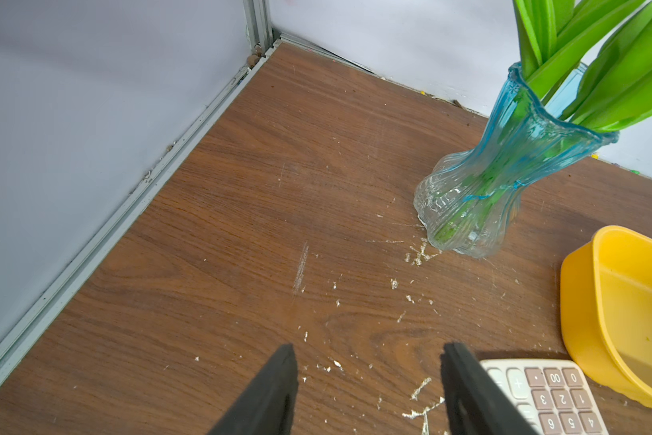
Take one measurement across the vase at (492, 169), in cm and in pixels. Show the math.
Physical size ≈ 18.4 cm
Endpoints: (426, 230), (577, 91)
Size in pixels = √((577 − 426)² + (230 − 91)²) = 205 px
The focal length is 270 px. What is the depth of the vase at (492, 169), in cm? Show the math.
Distance from the camera = focal length × physical size ÷ size in pixels = 270 × 18.4 ÷ 205 = 24.2 cm
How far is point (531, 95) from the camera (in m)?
0.17
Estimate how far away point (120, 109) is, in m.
0.29
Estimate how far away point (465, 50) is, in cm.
41.6
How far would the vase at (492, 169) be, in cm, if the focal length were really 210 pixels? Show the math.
Distance from the camera = focal length × physical size ÷ size in pixels = 210 × 18.4 ÷ 205 = 18.8 cm
